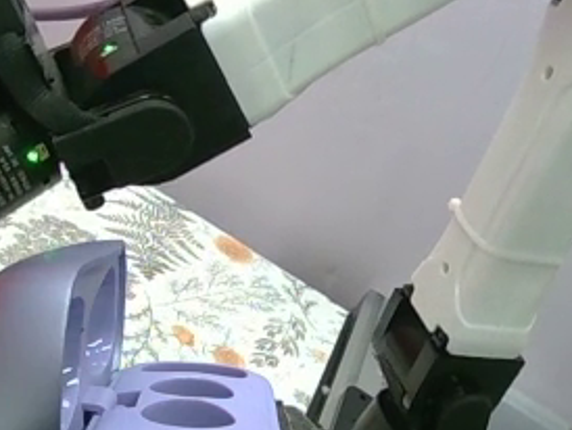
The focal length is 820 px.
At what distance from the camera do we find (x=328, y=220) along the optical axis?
824 millimetres

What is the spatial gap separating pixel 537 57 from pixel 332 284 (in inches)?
17.49

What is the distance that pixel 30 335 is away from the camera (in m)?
0.09

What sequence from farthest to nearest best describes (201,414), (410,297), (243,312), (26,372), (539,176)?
(243,312) → (410,297) → (539,176) → (201,414) → (26,372)

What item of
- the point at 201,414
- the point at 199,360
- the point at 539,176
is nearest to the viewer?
the point at 201,414

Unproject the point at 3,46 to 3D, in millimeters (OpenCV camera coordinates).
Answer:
(-108, -64, 312)

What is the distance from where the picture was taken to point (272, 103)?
355 millimetres

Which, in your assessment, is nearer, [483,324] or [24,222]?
[483,324]

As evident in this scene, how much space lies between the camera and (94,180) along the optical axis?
0.33 metres

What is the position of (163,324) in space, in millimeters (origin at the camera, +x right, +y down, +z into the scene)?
(-92, 83, 608)

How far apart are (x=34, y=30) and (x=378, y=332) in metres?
0.30

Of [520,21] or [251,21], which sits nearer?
[251,21]

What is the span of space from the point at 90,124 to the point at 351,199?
508mm

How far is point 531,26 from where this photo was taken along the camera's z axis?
2.394ft

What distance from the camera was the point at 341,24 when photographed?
1.157 ft

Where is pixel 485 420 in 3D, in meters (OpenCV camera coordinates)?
(0.119, 0.124, 0.496)

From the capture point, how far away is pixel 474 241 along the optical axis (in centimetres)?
46.2

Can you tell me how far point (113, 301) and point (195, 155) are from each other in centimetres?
22.1

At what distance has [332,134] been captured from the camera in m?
0.79

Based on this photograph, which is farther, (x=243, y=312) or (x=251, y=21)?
(x=243, y=312)

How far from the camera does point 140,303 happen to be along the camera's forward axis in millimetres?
615

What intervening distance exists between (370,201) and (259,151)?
0.12 m

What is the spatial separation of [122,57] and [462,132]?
1.617 feet
